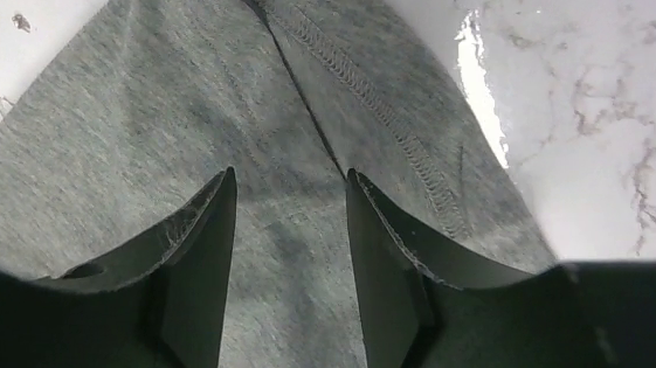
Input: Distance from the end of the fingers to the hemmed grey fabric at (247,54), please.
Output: approx. 0.044 metres
